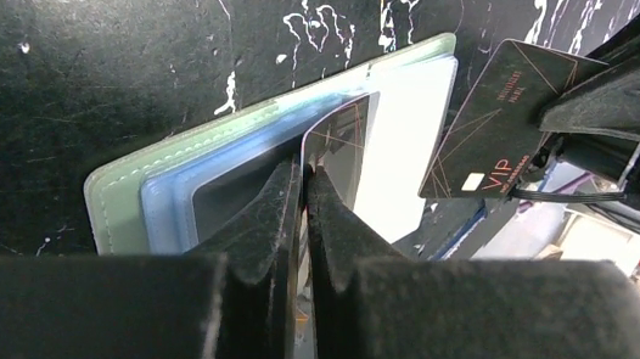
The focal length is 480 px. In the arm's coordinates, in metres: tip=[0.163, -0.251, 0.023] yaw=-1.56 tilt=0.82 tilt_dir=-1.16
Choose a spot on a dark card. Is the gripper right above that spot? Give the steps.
Dark card: pixel (492, 141)
Where the gripper would land: (286, 164)
Offset right in the image: about 0.104 m
Offset up in the image: about -0.032 m (measured in the arm's xy plane; from this camera angle, the point appears above the landing spot)
Image right, in the arm's axes = (cos(yaw), sin(yaw)) = (cos(-1.56), sin(-1.56)) = (0.011, -1.000)
Image up, in the arm's axes = (-sin(yaw), cos(yaw)) = (1.000, 0.011)
Move = offset right * image right + offset up * image up = 0.104 * (0.011, -1.000) + (-0.032) * (1.000, 0.011) = (-0.031, -0.104) m
Target = tip + move = (0.163, -0.251) + (-0.031, -0.104) = (0.132, -0.355) m
Distance to move = sqrt((-0.031)^2 + (-0.104)^2) = 0.109 m
Lined up (within 0.02 m)? 0.109 >= 0.02, so no
